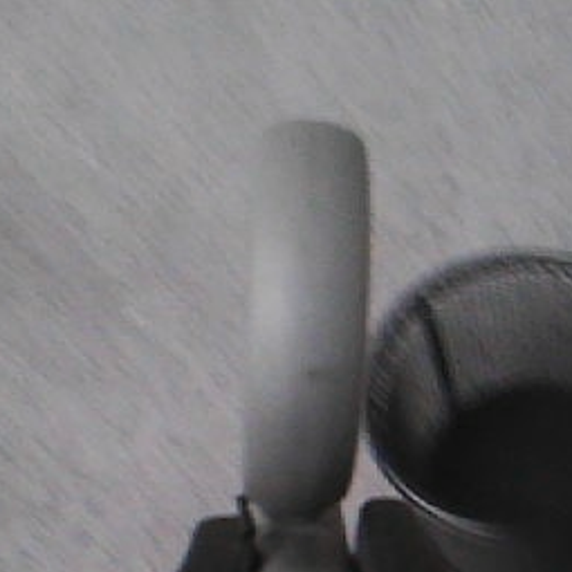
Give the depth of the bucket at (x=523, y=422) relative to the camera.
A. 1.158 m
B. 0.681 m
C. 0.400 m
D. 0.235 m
C.
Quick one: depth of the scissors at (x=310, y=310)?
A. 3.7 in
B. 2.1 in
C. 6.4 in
A.
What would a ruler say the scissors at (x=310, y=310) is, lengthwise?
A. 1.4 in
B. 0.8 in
A.
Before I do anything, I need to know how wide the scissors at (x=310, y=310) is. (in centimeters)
1.0 cm
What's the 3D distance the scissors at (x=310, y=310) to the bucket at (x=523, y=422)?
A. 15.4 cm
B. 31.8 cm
B.
